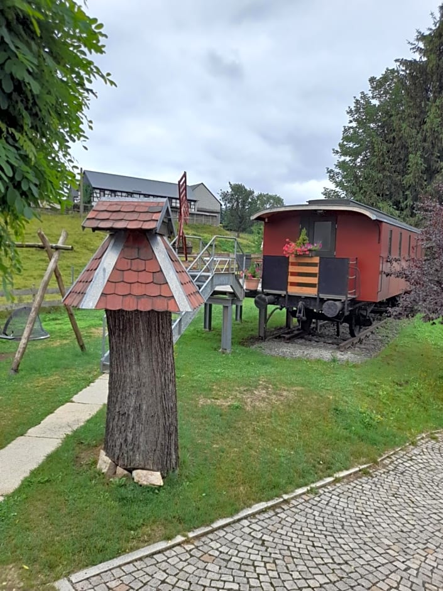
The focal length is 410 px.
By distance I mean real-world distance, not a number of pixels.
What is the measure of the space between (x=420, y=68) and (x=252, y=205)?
157ft

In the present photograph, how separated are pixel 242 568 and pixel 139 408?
5.22 feet

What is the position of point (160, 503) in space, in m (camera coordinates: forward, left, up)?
(3.55, 0.52, -1.78)

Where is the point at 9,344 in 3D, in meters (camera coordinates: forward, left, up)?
(10.14, 5.20, -1.20)

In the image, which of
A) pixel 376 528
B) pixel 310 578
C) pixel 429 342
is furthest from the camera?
pixel 429 342

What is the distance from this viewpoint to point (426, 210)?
10438 mm

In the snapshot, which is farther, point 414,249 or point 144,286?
point 414,249

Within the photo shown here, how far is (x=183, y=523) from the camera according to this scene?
333 centimetres

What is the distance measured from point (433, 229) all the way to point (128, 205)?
6.28 metres

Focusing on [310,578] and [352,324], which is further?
[352,324]

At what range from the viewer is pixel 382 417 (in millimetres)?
6027

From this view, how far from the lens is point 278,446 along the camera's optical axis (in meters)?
4.80

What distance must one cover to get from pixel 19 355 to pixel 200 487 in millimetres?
4780

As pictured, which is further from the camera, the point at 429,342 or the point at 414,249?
the point at 414,249

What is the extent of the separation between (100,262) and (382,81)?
29400 millimetres

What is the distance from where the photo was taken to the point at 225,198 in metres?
75.2

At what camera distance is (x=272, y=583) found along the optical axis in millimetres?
2779

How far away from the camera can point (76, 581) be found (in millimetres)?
2676

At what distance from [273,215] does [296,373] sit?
5.30 m

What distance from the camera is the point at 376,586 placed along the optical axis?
2.80 meters

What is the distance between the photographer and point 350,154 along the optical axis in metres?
27.1

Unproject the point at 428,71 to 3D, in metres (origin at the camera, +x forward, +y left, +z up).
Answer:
(23.80, -11.96, 12.92)

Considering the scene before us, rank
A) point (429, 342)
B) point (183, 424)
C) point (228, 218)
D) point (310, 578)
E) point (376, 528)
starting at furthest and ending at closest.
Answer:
1. point (228, 218)
2. point (429, 342)
3. point (183, 424)
4. point (376, 528)
5. point (310, 578)
